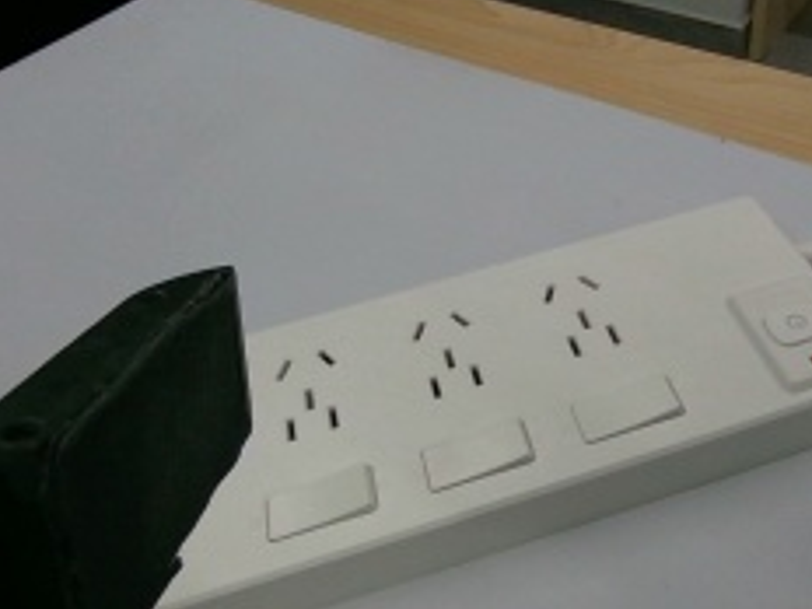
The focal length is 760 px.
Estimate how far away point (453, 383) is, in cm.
22.8
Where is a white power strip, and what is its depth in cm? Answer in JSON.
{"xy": [530, 397], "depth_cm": 22.1}
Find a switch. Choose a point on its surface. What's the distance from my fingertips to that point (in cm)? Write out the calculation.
Where the fingertips would meet: at (570, 292), depth ≈ 11.2 cm
Switch: at (337, 498), depth ≈ 20.4 cm
Ahead = object depth - fingertip depth = 20.4 - 11.2 = 9.2 cm
Right of the fingertips ≈ -5.5 cm
Down from the fingertips ≈ 6.1 cm
Total distance = √(ahead² + right² + down²) = √(9.2² + (-5.5)² + 6.1²) = 12.3 cm
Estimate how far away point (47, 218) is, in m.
0.35
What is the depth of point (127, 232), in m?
0.34
